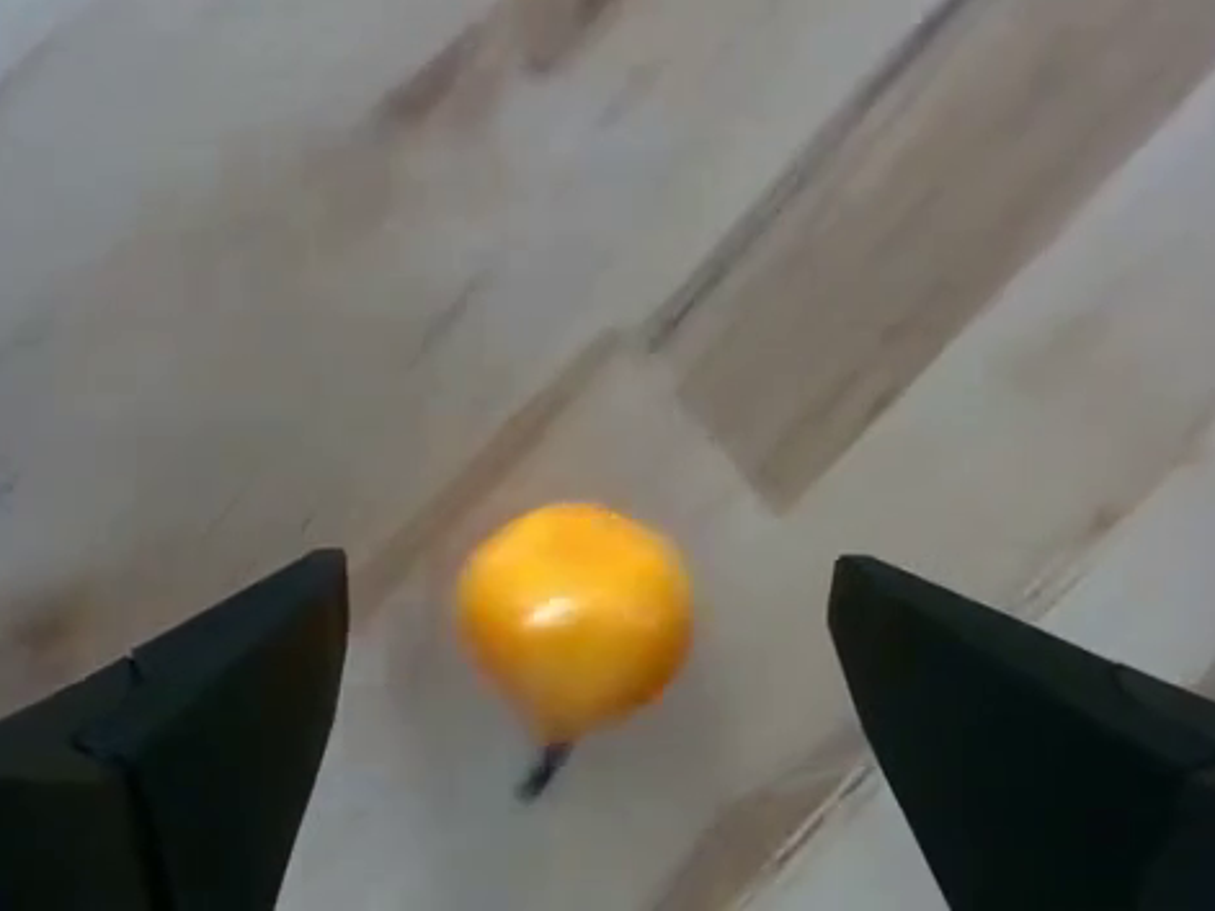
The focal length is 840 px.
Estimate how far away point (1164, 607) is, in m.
0.155
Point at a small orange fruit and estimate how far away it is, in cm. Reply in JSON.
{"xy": [571, 615], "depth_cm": 10.2}
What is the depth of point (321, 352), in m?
0.118
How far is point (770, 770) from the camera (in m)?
0.142
